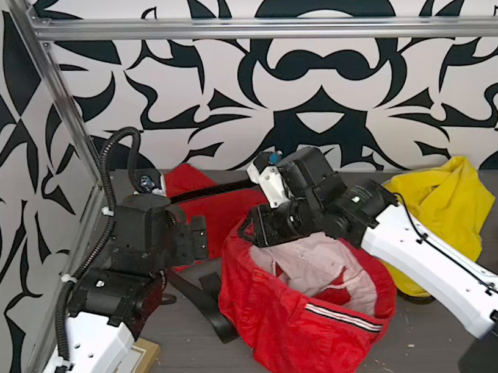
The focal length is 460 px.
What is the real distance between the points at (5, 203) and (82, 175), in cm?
35.5
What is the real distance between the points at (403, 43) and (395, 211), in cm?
56.7
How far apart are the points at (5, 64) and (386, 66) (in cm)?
76.9
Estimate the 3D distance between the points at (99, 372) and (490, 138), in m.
1.072
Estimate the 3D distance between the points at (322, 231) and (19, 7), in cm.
76.4
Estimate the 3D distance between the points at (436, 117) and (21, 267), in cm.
99.1
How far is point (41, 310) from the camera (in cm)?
102.2
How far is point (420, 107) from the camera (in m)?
1.114
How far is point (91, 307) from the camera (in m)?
0.509
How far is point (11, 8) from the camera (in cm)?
89.2
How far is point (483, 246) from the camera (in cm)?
104.9
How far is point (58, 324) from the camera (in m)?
0.474
